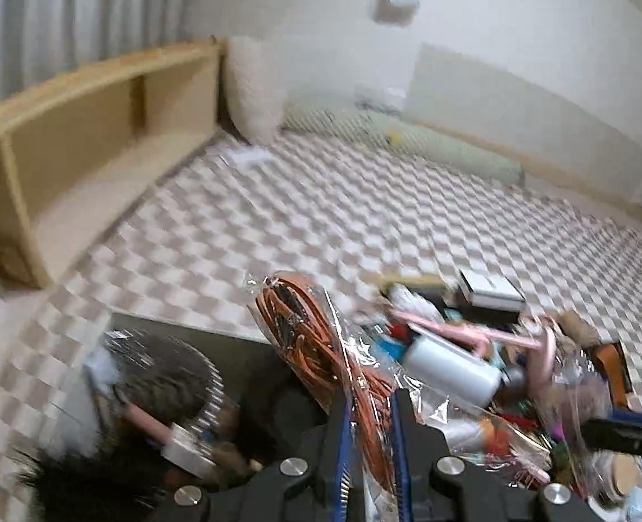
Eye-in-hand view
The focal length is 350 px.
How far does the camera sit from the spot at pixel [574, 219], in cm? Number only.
98.9
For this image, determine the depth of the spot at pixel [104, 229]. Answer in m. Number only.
0.550
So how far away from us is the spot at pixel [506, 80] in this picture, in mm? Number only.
1004
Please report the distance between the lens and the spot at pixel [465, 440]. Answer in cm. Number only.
33.5
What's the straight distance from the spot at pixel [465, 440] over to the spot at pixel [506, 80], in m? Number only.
1.212
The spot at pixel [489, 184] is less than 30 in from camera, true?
no
